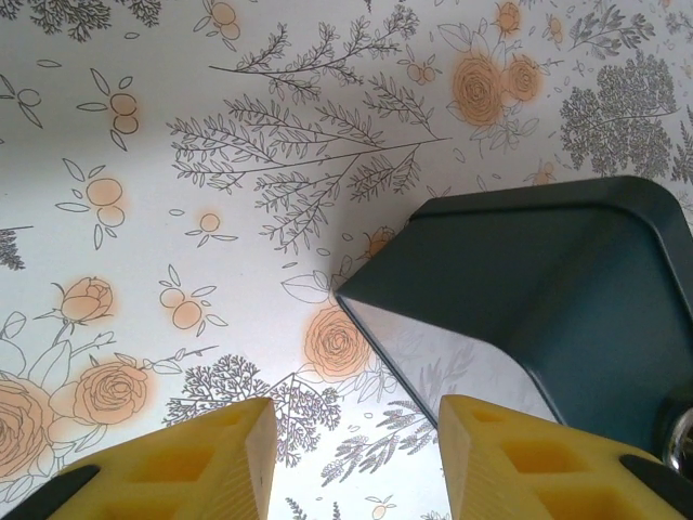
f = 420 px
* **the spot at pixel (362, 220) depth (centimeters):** 22.5
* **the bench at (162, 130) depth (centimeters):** 18.0
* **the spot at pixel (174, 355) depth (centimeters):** 18.5
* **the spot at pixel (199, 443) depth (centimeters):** 7.1
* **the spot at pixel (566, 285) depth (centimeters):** 11.9
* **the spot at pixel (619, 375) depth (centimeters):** 12.5
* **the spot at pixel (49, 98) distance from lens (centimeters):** 16.1
